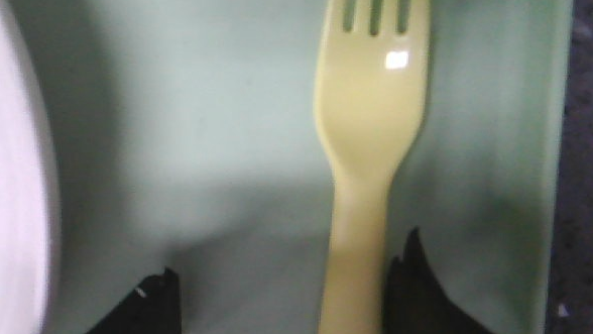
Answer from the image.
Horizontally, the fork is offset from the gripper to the right.
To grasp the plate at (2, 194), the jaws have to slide left.
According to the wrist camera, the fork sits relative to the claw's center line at 2.1 in up.
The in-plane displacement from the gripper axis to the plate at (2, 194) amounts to 2.8 in left and 0.8 in up.
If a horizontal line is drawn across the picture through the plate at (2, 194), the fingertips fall below it.
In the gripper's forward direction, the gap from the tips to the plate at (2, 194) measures 0.8 in.
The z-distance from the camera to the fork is 4.6 in.
